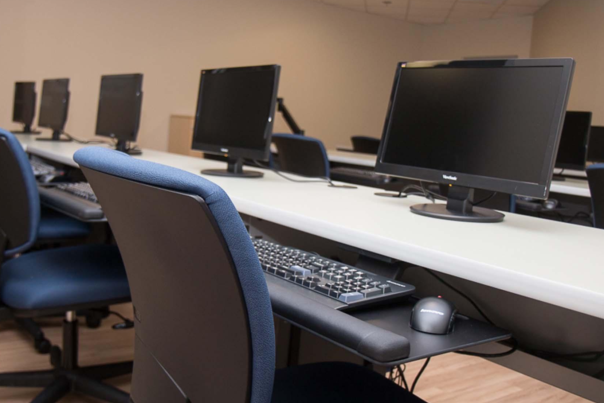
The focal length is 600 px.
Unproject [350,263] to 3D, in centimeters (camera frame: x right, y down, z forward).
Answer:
(13, 17, 164)

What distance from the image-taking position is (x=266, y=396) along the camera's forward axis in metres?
0.73

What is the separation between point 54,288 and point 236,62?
22.2 ft

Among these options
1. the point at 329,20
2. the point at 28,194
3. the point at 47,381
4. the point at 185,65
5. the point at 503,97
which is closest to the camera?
the point at 503,97

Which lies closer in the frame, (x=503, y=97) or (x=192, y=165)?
(x=503, y=97)

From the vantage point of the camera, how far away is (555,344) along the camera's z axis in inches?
47.8

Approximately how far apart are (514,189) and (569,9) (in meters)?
6.49

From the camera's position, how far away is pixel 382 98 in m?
10.0

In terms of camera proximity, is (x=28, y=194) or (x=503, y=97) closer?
(x=503, y=97)

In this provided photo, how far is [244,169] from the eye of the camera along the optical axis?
97.9 inches

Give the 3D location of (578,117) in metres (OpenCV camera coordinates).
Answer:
(1.94, -0.59, 4.24)

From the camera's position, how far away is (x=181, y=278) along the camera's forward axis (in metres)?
0.75

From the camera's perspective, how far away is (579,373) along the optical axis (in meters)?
1.15

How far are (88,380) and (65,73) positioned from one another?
549 centimetres

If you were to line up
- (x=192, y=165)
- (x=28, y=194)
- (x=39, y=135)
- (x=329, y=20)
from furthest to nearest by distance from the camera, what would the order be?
(x=329, y=20) > (x=39, y=135) > (x=192, y=165) > (x=28, y=194)

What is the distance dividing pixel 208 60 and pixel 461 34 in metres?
4.46

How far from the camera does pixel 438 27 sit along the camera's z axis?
400 inches

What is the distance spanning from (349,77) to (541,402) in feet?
25.4

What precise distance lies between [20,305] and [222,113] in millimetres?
1115

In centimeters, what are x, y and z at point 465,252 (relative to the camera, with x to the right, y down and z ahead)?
(27, 8, 101)

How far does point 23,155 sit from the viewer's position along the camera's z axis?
1.64 meters

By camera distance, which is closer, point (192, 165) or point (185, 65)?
point (192, 165)

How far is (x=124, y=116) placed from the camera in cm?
332
